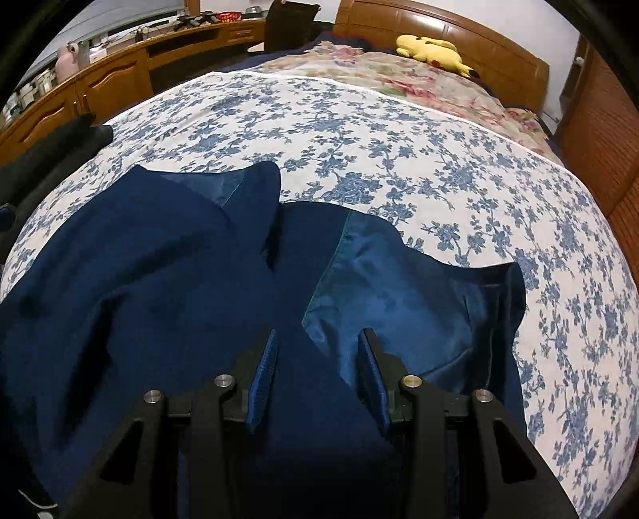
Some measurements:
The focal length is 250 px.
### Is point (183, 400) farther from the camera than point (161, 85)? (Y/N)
N

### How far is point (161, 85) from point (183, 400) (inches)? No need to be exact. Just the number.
63

